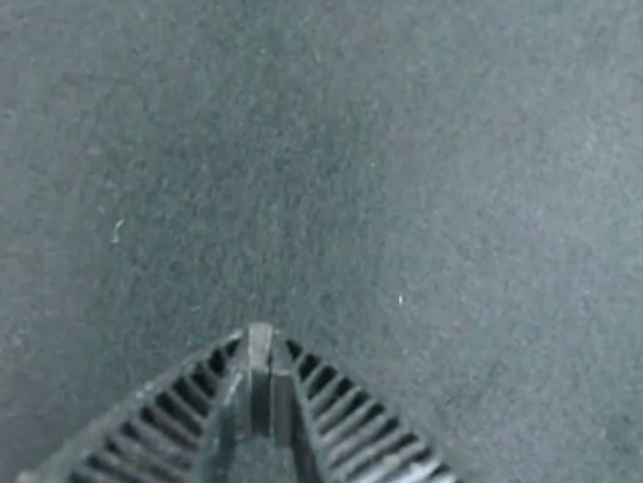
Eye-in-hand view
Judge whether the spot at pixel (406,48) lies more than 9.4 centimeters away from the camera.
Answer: yes
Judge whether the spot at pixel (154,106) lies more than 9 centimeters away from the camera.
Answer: yes
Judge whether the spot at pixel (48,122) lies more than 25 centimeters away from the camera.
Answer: no
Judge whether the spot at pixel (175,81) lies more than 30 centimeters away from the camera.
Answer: no
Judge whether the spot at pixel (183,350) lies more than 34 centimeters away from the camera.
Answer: no
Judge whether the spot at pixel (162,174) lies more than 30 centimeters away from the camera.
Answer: no
